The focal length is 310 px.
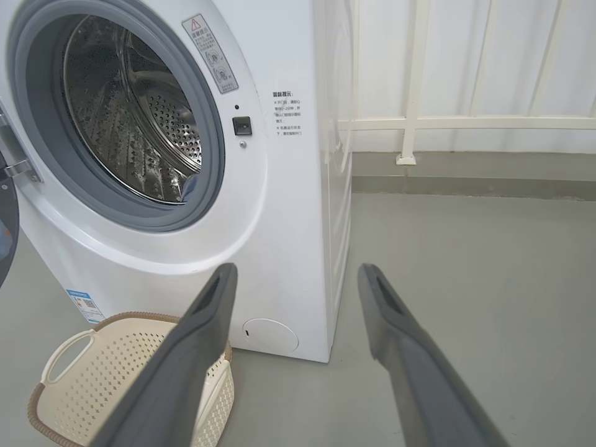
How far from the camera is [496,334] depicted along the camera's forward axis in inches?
23.54

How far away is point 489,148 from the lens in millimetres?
1158

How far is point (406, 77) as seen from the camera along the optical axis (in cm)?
101.3

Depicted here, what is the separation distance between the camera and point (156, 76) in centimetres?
68.7

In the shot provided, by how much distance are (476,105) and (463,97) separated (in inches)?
2.06

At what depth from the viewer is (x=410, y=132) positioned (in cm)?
108.0

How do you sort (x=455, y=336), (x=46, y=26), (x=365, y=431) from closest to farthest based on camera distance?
(x=46, y=26), (x=365, y=431), (x=455, y=336)

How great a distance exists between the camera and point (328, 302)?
48.6 cm

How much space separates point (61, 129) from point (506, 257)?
3.226 feet

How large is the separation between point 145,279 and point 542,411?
690 millimetres

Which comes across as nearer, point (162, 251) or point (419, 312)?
point (162, 251)

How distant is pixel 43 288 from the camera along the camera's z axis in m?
0.833

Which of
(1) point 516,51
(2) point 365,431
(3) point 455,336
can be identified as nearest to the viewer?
(2) point 365,431

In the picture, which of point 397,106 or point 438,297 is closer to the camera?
point 438,297

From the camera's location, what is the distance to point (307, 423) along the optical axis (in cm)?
49.0

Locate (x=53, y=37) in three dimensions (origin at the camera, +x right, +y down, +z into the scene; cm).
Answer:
(-32.4, -24.7, 37.6)

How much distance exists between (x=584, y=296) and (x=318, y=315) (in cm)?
60.7

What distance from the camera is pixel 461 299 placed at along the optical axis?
68.1 centimetres

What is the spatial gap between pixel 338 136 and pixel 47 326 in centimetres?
82.1

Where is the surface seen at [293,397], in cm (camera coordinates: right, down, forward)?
(-0.9, 30.2, 52.8)

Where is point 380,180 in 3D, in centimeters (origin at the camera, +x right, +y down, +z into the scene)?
(28.8, -15.1, 107.9)

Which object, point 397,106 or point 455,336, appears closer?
point 455,336

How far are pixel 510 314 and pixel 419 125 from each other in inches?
26.71
